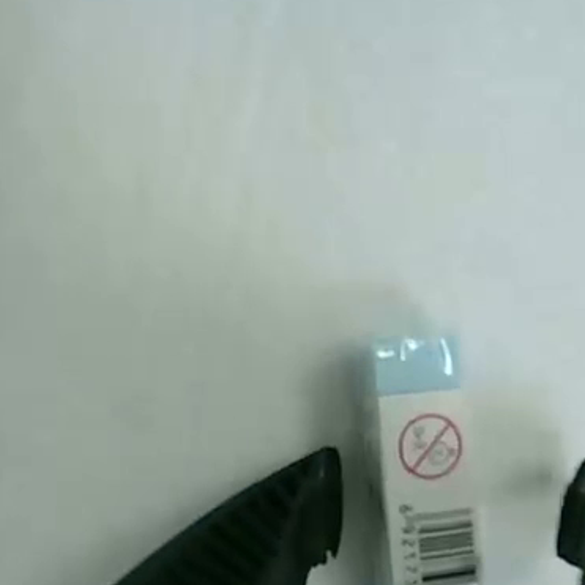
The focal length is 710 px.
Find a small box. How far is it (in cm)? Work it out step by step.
Pixel: (420, 448)
Endpoints: (380, 528), (478, 522)
Size in the image = √((478 - 380)² + (528 - 522)²) = 98 px
True size ≈ 1.8 cm
Depth = focal length · true size / size in the image = 710 · 1.8 / 98 = 13.0 cm
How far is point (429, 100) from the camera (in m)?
0.147
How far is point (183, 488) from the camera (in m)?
0.143
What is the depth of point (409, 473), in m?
0.130
